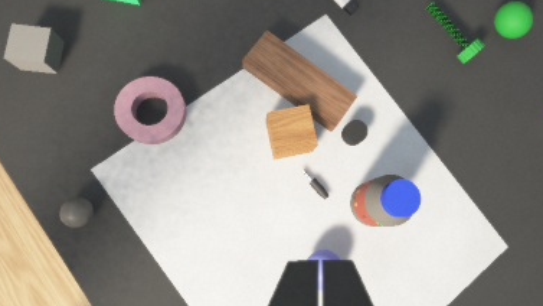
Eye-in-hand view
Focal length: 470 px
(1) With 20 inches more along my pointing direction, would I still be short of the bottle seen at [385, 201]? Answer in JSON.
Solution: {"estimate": false}
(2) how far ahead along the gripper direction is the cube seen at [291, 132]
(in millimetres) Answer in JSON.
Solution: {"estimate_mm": 299}
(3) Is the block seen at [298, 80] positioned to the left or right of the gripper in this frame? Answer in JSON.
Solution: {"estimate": "left"}
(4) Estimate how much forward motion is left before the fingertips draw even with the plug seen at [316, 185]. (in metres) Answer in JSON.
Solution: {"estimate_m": 0.301}
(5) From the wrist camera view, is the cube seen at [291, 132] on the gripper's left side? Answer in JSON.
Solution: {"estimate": true}
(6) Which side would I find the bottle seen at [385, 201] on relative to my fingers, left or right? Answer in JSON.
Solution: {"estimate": "right"}
